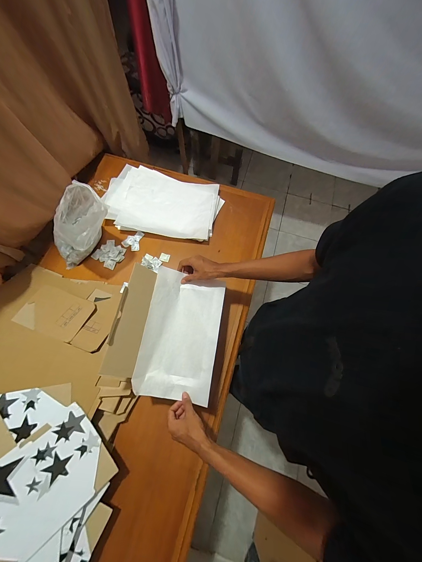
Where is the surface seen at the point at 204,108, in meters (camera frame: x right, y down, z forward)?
(-0.029, -0.771, 0.948)

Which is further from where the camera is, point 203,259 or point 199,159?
point 199,159

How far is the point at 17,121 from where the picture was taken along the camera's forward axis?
20.06 inches

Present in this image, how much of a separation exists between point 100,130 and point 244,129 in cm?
61.8

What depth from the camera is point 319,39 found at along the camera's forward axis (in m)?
0.634

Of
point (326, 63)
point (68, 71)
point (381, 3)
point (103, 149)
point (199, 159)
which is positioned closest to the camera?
point (381, 3)

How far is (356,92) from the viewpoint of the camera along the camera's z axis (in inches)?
29.21

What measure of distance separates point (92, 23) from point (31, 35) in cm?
16.3

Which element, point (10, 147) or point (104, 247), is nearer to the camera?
point (10, 147)

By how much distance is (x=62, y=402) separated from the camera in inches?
21.54

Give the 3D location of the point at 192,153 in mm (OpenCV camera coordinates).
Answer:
(-144, -981, 1621)

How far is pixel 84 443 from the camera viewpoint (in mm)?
523

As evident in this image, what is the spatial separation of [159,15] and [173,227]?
65.7cm

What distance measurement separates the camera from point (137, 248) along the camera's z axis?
0.795m

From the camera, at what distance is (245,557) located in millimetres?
1055

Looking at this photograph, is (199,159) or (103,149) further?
(199,159)

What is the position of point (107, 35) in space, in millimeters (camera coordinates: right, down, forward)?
(-313, -745, 641)

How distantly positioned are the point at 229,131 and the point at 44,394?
1222mm

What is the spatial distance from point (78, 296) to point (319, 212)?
5.812 ft

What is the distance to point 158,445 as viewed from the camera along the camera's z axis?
61.6cm

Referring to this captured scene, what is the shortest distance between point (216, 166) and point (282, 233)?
770 millimetres

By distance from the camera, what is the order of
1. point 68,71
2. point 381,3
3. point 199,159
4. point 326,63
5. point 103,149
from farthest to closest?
point 199,159
point 103,149
point 326,63
point 68,71
point 381,3

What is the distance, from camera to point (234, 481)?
388 millimetres
